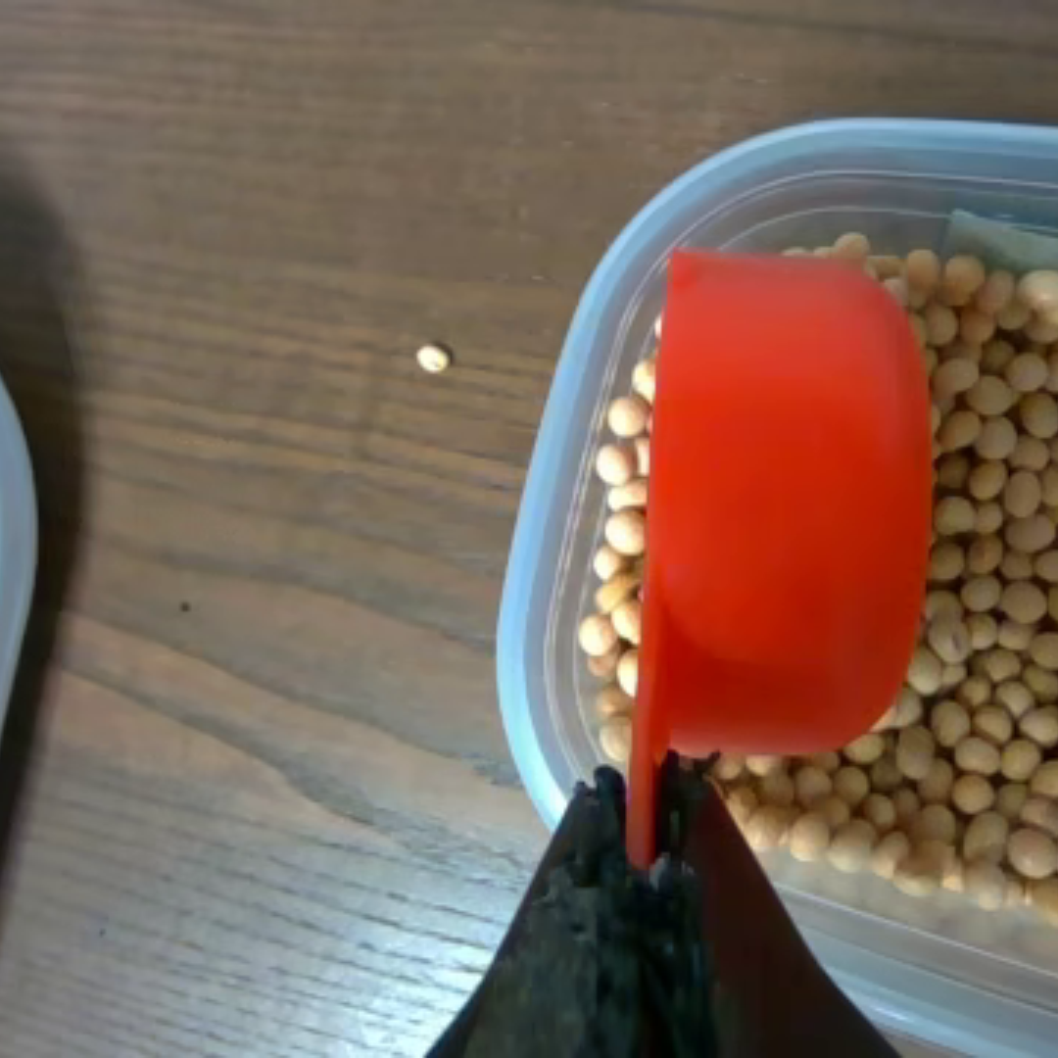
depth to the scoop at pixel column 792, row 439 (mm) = 93
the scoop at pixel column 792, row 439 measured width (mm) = 28
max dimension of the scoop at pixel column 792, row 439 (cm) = 5.4
